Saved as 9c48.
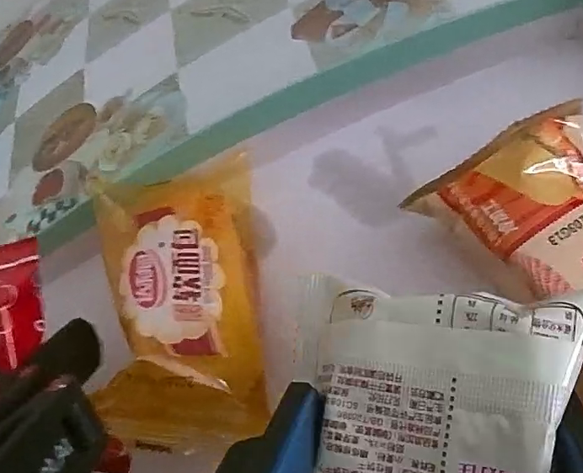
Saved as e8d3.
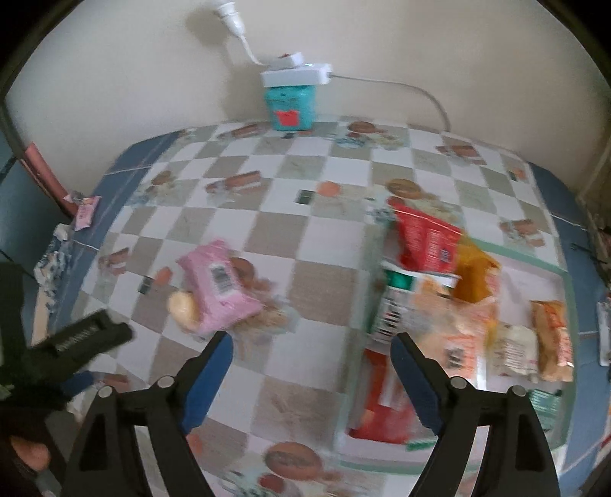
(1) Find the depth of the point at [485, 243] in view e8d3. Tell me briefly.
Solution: Its depth is about 20.9 cm.
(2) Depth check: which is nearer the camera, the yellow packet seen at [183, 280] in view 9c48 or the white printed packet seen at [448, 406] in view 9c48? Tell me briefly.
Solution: Closer: the white printed packet
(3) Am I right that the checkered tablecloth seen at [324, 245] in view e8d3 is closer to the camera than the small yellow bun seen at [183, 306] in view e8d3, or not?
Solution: No
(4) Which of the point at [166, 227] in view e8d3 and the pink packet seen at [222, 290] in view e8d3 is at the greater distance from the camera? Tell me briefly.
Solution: The point at [166, 227] in view e8d3.
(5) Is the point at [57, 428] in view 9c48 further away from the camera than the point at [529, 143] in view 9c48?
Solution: No
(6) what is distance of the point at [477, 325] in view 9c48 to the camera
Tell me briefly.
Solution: Estimated at 9.9 cm.
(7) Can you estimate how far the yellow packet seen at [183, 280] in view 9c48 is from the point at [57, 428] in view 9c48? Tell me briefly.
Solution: Somewhere around 6.6 cm.
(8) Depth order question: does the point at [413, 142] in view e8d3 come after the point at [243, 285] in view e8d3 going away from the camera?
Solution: Yes
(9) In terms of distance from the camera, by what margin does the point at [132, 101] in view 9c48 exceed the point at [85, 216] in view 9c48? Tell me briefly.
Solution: Looks like 5.7 cm.
